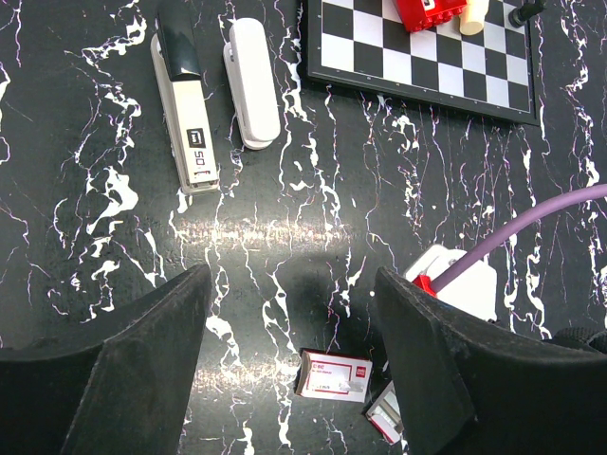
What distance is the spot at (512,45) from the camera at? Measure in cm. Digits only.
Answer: 46.5
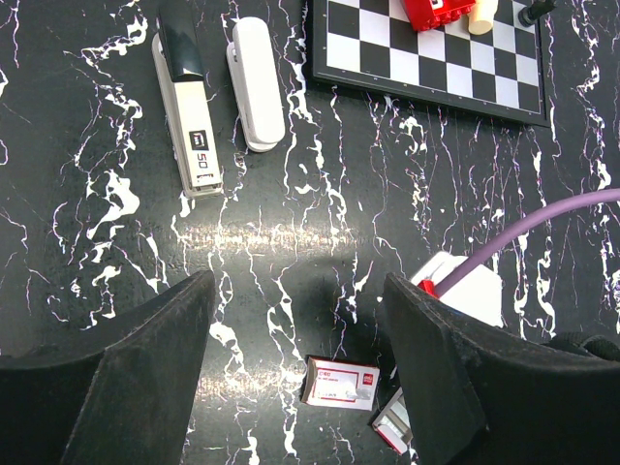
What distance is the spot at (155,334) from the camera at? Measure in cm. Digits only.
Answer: 9.0
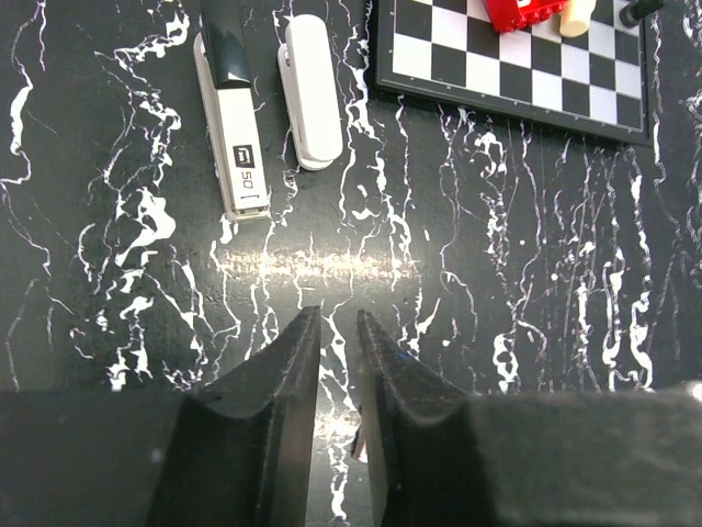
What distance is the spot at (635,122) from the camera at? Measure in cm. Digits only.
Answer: 44.2
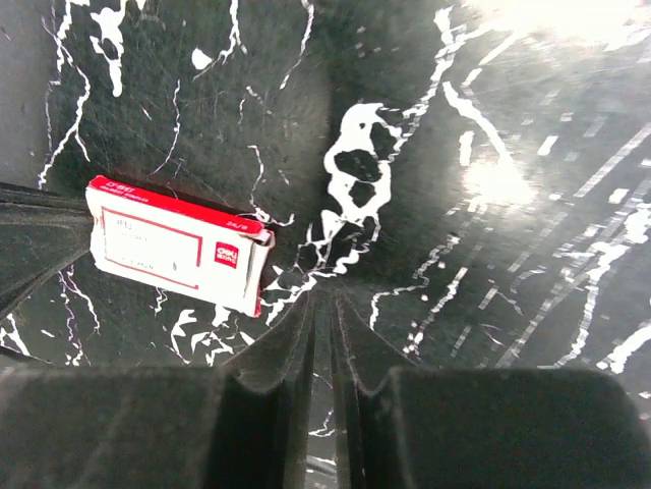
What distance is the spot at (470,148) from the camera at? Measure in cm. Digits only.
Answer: 12.9
